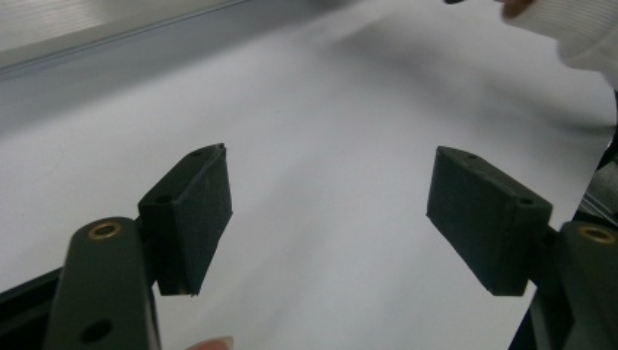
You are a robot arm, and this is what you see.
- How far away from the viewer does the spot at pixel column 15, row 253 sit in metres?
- 0.141 m
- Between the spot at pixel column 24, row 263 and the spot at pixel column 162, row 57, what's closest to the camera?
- The spot at pixel column 24, row 263
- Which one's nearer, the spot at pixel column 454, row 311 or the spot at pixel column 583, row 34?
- The spot at pixel column 454, row 311
